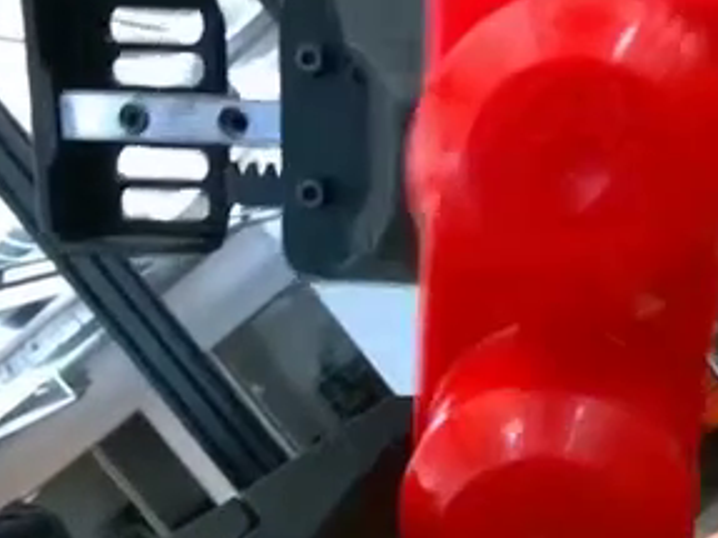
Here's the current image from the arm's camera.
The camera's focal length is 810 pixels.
Estimate the distance from the camera to the red brick at column 571, row 261. Reply in plain English.
The range from the camera to the red brick at column 571, row 261 is 76 millimeters.
camera to pixel column 311, row 26 distance pls
Reply in plain English.
From where the picture was taken, pixel column 311, row 26 is about 157 millimeters away.
Is pixel column 316, row 238 located more distant from the camera compared to pixel column 446, row 524?
yes
How far into the scene is pixel column 186, row 86, counting from the camera? Reply in plain English.
Measured from the camera, pixel column 186, row 86 is 182 millimeters away.
What's the distance to pixel column 489, row 156 from the camera position? Reply in plain English.
Pixel column 489, row 156 is at a depth of 75 millimeters.
the depth at pixel column 156, row 454? Reply in plain English.
Seen from the camera, pixel column 156, row 454 lies at a depth of 4917 millimeters.
the depth at pixel column 163, row 138? Reply in plain English.
The distance from the camera to pixel column 163, row 138 is 178 millimeters.
